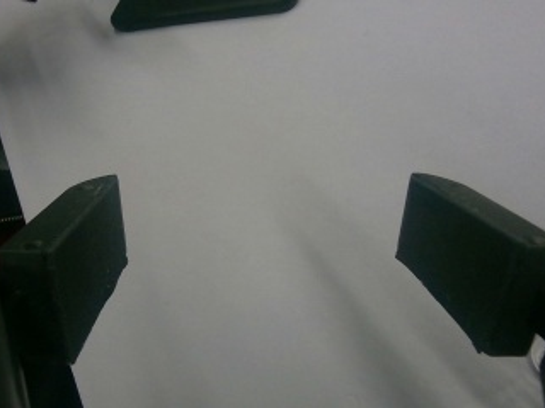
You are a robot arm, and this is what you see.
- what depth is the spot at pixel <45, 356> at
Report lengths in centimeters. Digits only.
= 6.6
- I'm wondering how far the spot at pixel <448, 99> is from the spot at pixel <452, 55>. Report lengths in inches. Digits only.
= 1.3
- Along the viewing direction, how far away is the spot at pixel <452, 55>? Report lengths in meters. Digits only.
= 0.214
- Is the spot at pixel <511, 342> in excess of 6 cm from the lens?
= Yes
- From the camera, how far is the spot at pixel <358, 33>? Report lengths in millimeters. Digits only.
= 240
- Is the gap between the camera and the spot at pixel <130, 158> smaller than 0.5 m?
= Yes
